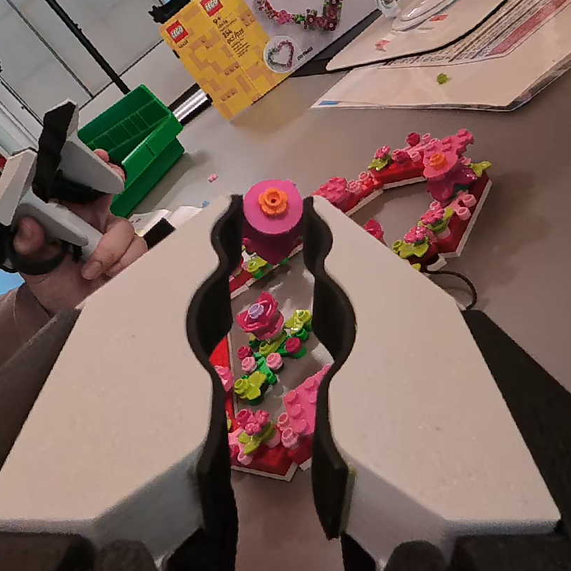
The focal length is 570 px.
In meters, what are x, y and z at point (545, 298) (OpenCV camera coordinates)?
(0.087, 0.003, 0.194)

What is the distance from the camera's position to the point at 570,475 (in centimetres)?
7.1

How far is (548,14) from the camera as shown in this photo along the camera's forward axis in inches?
13.69

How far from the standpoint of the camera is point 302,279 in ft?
1.003

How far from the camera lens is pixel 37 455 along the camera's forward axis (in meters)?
0.072

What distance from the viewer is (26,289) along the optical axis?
1.431ft

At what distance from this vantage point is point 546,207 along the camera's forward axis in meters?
0.226

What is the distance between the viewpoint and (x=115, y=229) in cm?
40.5

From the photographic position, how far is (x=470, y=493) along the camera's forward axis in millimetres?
69

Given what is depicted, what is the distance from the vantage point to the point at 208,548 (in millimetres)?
196
